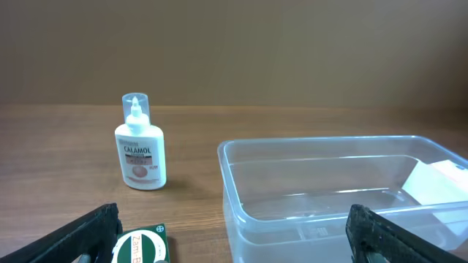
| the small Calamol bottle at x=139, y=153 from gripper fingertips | 0.244 m |
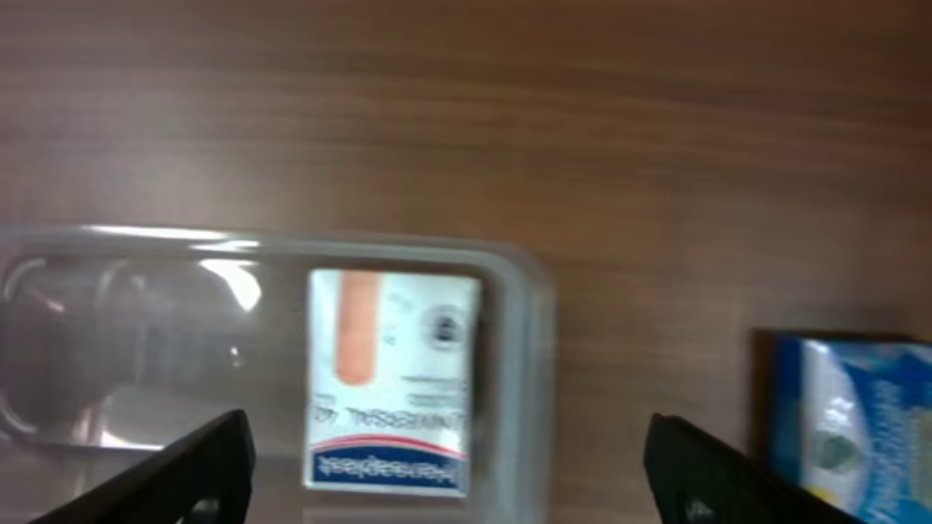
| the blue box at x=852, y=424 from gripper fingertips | 0.246 m |
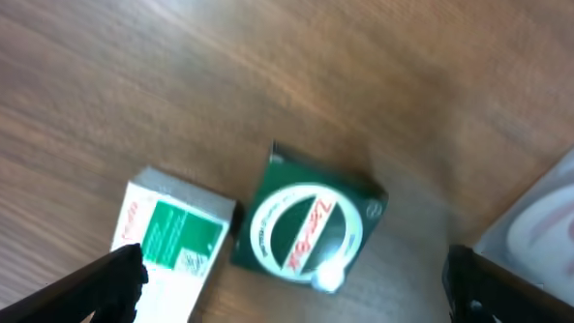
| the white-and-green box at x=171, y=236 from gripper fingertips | 0.083 m |
